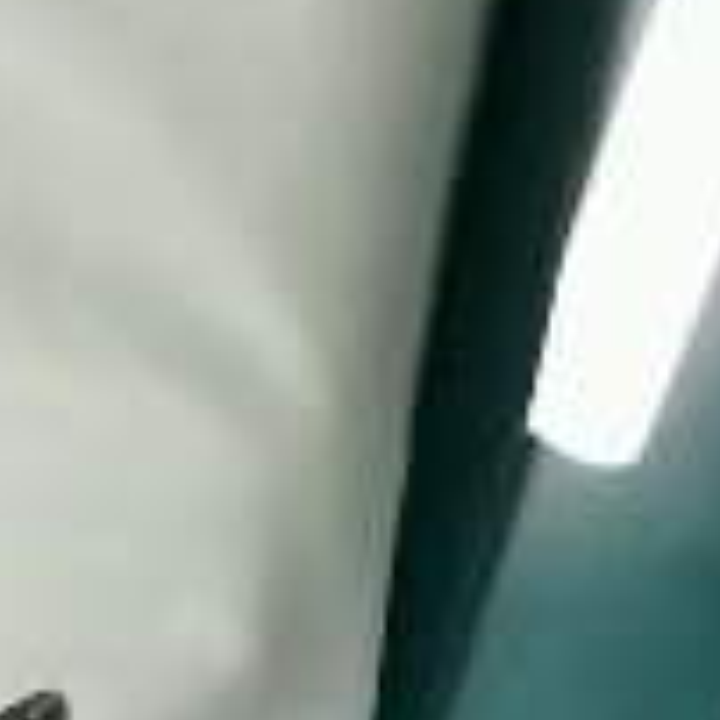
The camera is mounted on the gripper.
the surface at <495, 559> depth value (centimetres): 24.8
lens-to-surface at <709, 695> distance (centimetres): 23.5
distance camera to the surface at <474, 531> (centimetres): 24.8
the surface at <459, 474> camera range (centimetres): 24.7
camera range to the surface at <588, 580> (centimetres): 24.1
